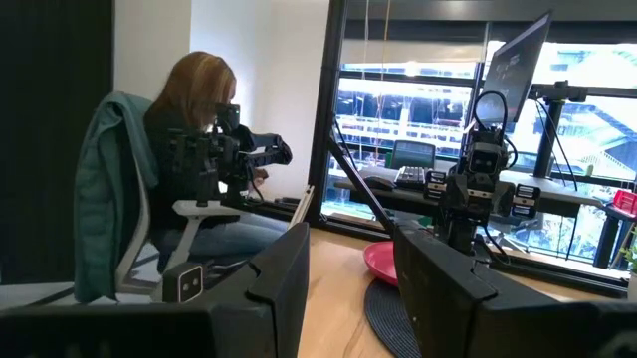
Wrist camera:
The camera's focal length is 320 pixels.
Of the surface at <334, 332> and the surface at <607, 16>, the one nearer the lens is the surface at <334, 332>.
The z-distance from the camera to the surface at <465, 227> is 0.71 m.
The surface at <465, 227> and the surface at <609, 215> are 2.24 m apart.
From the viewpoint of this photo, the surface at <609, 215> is 2.21 m away.
